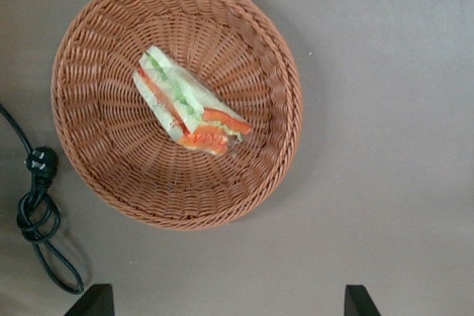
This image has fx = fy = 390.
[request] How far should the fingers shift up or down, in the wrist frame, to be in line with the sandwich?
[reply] 7.1 centimeters up.
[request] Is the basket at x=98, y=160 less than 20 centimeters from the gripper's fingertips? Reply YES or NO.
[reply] NO.
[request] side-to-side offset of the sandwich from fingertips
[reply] 5.7 centimeters to the left.
